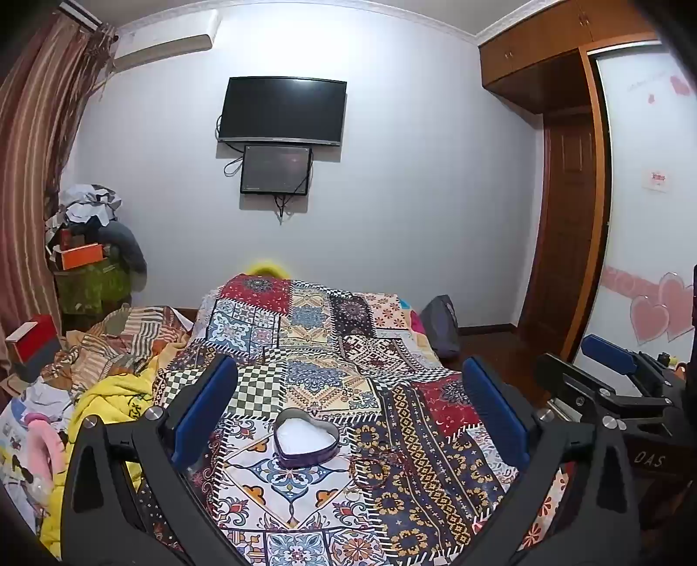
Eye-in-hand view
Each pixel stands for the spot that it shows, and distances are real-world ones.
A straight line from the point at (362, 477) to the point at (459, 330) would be 195.5 cm long.
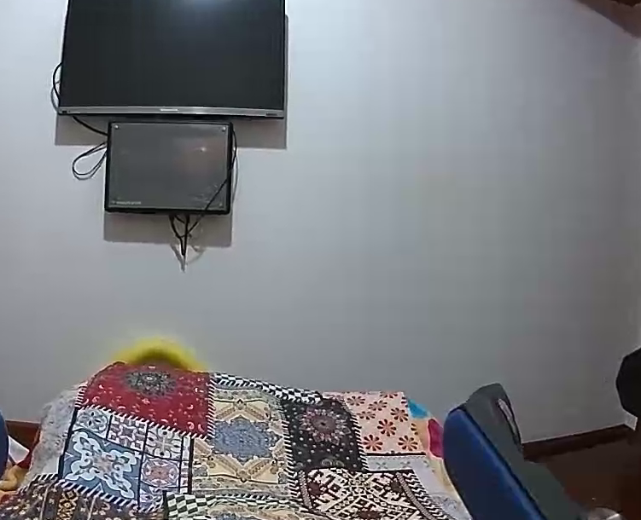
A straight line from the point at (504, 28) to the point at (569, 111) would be 42.8 cm long.
